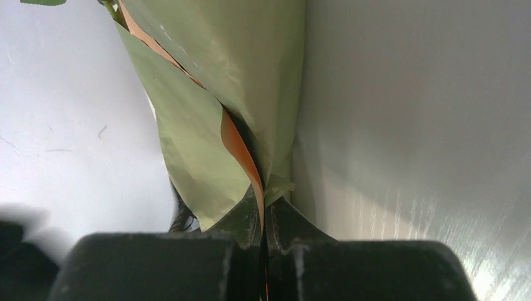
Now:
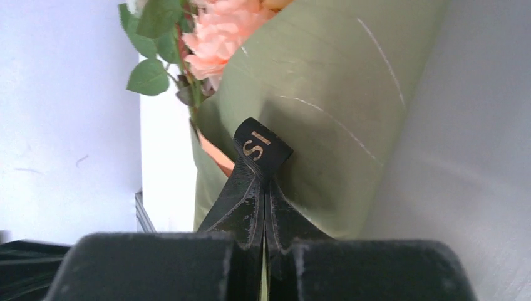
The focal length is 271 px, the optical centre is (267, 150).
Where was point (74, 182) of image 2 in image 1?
[103, 154]
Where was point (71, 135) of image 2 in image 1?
[83, 108]
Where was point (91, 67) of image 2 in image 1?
[76, 32]
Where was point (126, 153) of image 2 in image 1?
[142, 116]
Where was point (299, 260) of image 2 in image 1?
on the gripper
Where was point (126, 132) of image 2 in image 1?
[135, 95]
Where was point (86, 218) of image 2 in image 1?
[126, 186]
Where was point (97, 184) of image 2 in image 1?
[125, 152]
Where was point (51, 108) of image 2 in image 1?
[55, 85]
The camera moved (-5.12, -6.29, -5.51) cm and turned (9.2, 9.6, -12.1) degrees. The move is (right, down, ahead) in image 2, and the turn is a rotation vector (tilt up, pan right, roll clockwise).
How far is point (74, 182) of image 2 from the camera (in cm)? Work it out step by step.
In image 1: (103, 154)
Lens distortion: small
Without the rotation = (103, 154) rotated by (-9.2, -9.6, 12.1) degrees = (31, 156)
Shift in x = 31 − 74 = -43 px
Pixels from centre = 31 − 267 = -236 px
Depth = (focal length × move right − pixels from centre × move ahead) / shift = (271 × (-5.12) − (-236) × (-5.51)) / (-43) = (-1387.52 − 1300.36) / (-43) = -2687.88 / (-43) = 62.5 cm
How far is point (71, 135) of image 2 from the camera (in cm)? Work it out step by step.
In image 1: (83, 108)
Lens distortion: small
Without the rotation = (83, 108) rotated by (-9.2, -9.6, 12.1) degrees = (24, 102)
Shift in x = 24 − 71 = -47 px
Pixels from centre = 24 − 267 = -243 px
Depth = (focal length × move right − pixels from centre × move ahead) / shift = (271 × (-5.12) − (-243) × (-5.51)) / (-47) = (-1387.52 − 1338.93) / (-47) = -2726.45 / (-47) = 58.0 cm
